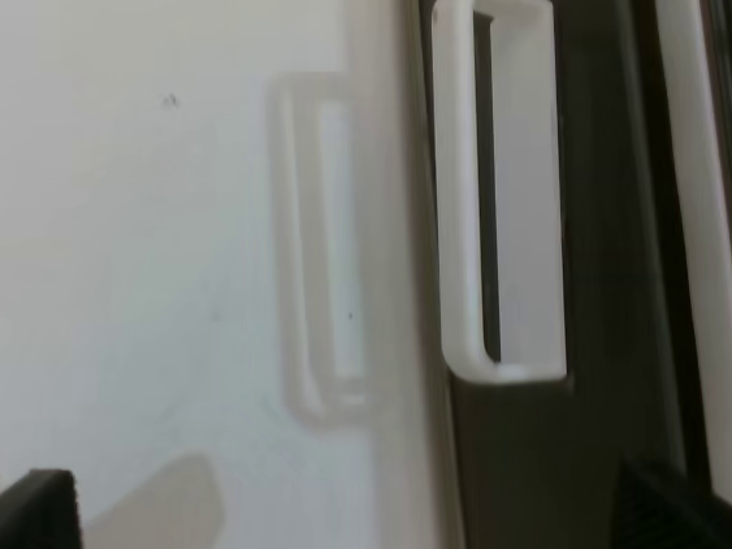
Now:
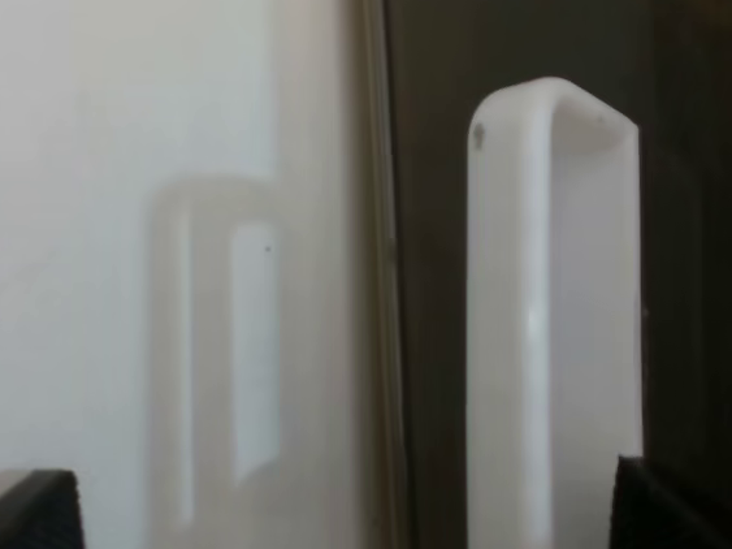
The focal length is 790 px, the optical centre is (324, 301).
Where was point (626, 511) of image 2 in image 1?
on the gripper
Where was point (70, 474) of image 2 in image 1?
on the gripper
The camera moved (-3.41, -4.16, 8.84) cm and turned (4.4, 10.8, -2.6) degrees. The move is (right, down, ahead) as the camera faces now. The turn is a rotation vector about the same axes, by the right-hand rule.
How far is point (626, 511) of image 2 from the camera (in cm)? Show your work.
Match in image 1: it moves with the camera, so can't triangulate
Depth: about 11.3 cm
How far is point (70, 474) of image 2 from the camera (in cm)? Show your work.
Match in image 1: it moves with the camera, so can't triangulate
Depth: about 11.5 cm
